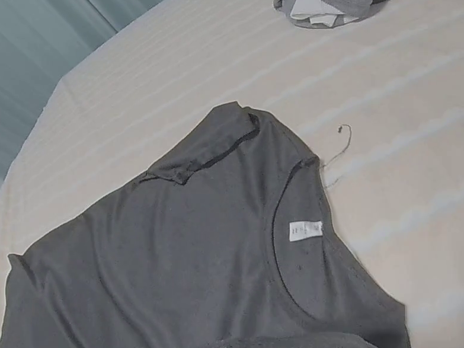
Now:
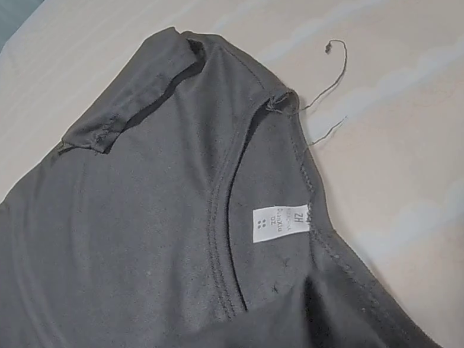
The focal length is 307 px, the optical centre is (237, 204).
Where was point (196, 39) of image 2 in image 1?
[253, 113]
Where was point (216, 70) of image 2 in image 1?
[267, 137]
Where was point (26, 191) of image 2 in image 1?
[108, 207]
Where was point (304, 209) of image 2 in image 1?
[319, 223]
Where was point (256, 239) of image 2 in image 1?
[291, 239]
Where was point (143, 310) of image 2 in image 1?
[213, 284]
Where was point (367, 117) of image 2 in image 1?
[359, 173]
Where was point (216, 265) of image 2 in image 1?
[265, 255]
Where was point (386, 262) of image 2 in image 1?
[363, 253]
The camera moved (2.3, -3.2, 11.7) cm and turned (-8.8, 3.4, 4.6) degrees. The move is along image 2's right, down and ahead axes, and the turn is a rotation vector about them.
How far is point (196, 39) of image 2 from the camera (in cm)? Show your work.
In image 1: (253, 113)
Lens distortion: too large to triangulate
Estimated depth ≈ 24.5 cm
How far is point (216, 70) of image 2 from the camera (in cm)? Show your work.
In image 1: (267, 137)
Lens distortion: too large to triangulate
Estimated depth ≈ 22.0 cm
